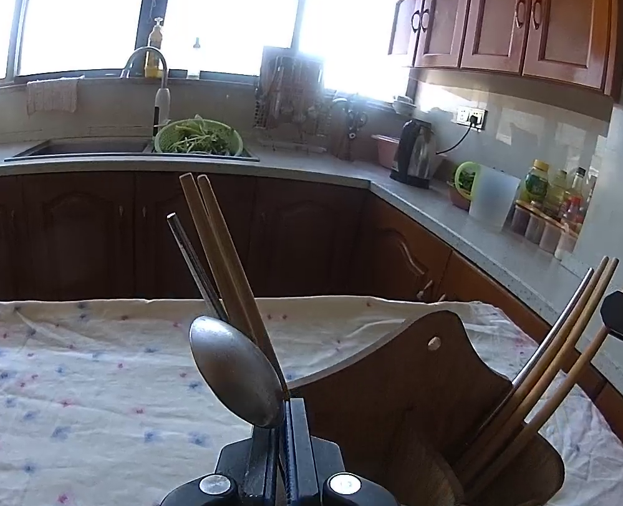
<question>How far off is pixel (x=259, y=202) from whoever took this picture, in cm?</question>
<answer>It's roughly 114.2 cm from the lens.</answer>
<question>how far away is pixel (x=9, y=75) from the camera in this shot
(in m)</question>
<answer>About 1.232 m from the camera.</answer>
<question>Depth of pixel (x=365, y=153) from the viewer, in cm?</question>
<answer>162.1 cm, roughly.</answer>
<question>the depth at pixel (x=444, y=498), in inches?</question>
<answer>Close to 4.8 in.</answer>
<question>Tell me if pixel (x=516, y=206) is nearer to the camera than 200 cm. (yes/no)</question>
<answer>Yes.</answer>
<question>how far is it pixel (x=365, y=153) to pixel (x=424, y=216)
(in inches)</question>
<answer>About 30.3 in apart.</answer>
